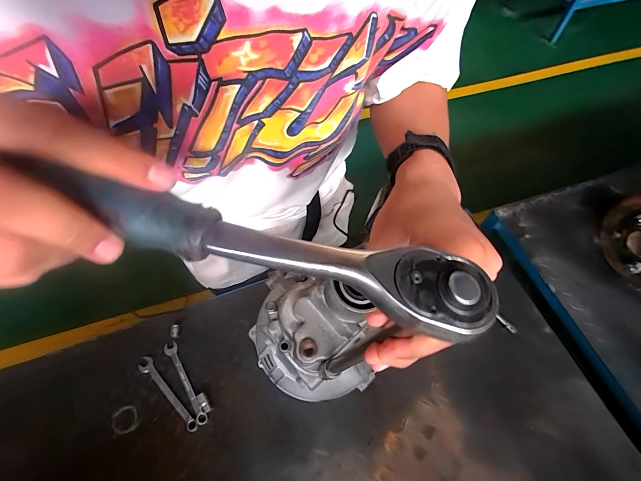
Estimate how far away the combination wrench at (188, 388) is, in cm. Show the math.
Opposite edges: (170, 342), (206, 423)
Actual span across the view: about 18.9 cm
Apparent span = sqrt((206 - 170)^2 + (423 - 342)^2) = 89 px
Focal length: about 320 px
Distance from the camera = focal length * actual span / apparent span = 320 * 18.9 / 89 = 68.0 cm
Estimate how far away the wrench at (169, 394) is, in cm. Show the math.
Opposite edges: (141, 357), (194, 431)
Actual span across the view: about 19.3 cm
Apparent span = sqrt((194 - 141)^2 + (431 - 357)^2) = 91 px
Distance from the camera = focal length * actual span / apparent span = 320 * 19.3 / 91 = 67.9 cm
